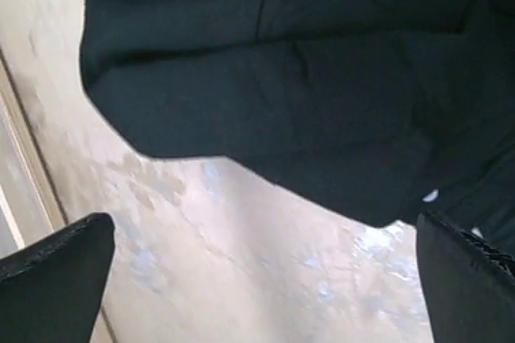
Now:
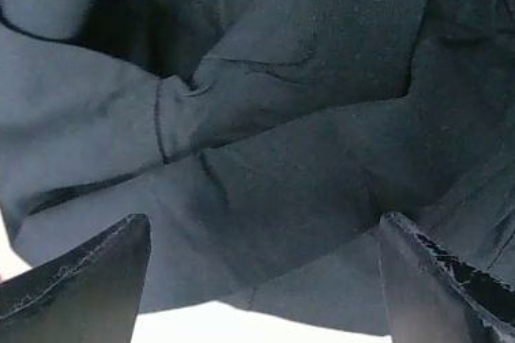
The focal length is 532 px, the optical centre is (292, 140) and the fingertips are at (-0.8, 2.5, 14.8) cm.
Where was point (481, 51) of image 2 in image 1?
out of view
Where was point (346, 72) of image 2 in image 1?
[419, 7]
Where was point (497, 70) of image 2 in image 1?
out of view
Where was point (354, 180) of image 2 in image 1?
[406, 88]
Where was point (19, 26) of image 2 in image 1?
out of view
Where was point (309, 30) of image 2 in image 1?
out of view
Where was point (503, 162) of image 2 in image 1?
[510, 108]
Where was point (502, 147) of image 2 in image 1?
[513, 95]
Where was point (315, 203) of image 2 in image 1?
[372, 101]
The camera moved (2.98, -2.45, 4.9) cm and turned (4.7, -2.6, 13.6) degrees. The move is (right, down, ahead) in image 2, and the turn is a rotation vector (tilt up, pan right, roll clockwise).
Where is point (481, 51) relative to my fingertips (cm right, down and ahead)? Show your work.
In image 1: out of view, so can't triangulate
Depth by eye ≈ 17.2 cm
Right of the camera = (x - centre x) · depth / focal length = (481 - 292) · 17.2 / 532 = 6.1 cm
Down from the camera = (y - centre y) · depth / focal length = (51 - 140) · 17.2 / 532 = -2.9 cm
From the fingertips = (right, down, depth) - fingertips = (6.1, -2.9, 17.2) - (-0.8, 2.5, 14.8) = (6.9, -5.4, 2.4) cm
Would the fingertips close on that exact spot? no
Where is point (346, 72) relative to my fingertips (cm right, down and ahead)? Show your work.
In image 1: (419, 7)
Lens distortion: small
Corrected for the turn = (419, 7) rotated by (-4.7, 2.6, -13.6) degrees = (412, 22)
Shift in x = 412 - 346 = 66 px
Pixels from centre = 412 - 292 = 120 px
Depth = (focal length · move right - pixels from centre · move ahead) / shift = (532 · 2.98 - 120 · 4.9) / 66 = (1585.36 - 588) / 66 = 997.36 / 66 = 15.1 cm
Right of the camera = (x - centre x) · depth / focal length = (346 - 292) · 15.1 / 532 = 1.5 cm
Down from the camera = (y - centre y) · depth / focal length = (72 - 140) · 15.1 / 532 = -1.9 cm
From the fingertips = (right, down, depth) - fingertips = (1.5, -1.9, 15.1) - (-0.8, 2.5, 14.8) = (2.3, -4.4, 0.3) cm
Would the fingertips close on that exact spot? no
